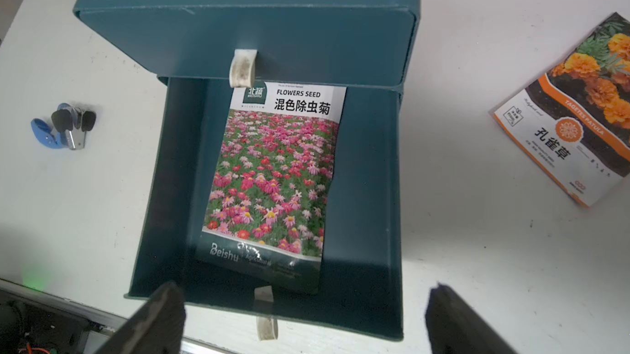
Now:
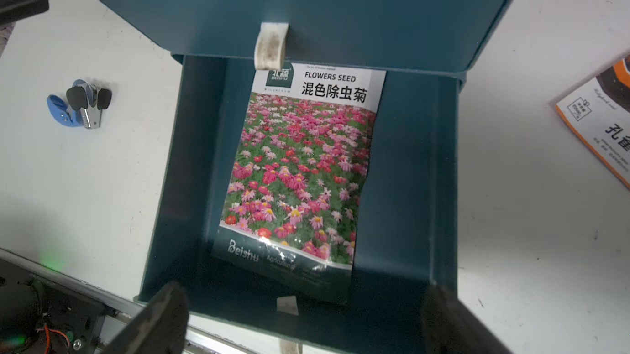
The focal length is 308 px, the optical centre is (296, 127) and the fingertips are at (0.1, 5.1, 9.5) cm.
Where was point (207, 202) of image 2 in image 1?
[190, 210]
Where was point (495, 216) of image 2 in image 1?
[446, 212]
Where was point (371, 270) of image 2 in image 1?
[338, 260]
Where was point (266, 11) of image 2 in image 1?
[238, 41]
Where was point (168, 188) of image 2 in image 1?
[154, 199]
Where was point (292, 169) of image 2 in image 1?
[267, 175]
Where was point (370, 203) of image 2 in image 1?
[335, 202]
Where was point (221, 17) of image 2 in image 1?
[200, 45]
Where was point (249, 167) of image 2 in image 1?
[228, 176]
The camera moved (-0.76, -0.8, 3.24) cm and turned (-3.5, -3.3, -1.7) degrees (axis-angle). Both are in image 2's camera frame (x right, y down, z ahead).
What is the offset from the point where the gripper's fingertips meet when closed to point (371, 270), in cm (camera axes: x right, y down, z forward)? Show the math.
Match in image 1: (338, 260)
Lens distortion: small
Corrected for the turn = (338, 260) rotated by (3.5, 3.3, 1.7) degrees = (351, 241)
Shift in y = 241 - 270 = -29 px
Pixels from centre = 241 - 127 = 114 px
Depth = (focal length × move down - pixels from centre × move ahead) / shift = (308 × (-0.8) - 114 × 3.24) / (-29) = (-246.4 - 369.36) / (-29) = -615.76 / (-29) = 21.2 cm
Right of the camera ≈ 5.2 cm
Down from the camera ≈ 9.2 cm
Offset = (right, down, depth) - fingertips = (5.2, 9.2, 21.2) - (0.1, 5.1, 9.5) = (5.1, 4.1, 11.7) cm
Between the fingers? no
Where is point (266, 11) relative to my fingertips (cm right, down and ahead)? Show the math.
Match in image 1: (238, 41)
Lens distortion: small
Corrected for the turn = (238, 41) rotated by (3.5, 3.3, 1.7) degrees = (258, 20)
Shift in y = 20 - 11 = 9 px, too small to triangulate
Depth ≈ 14.1 cm
Right of the camera ≈ -1.4 cm
Down from the camera ≈ -4.9 cm
Offset = (right, down, depth) - fingertips = (-1.4, -4.9, 14.1) - (0.1, 5.1, 9.5) = (-1.5, -10.0, 4.6) cm
Between the fingers? no
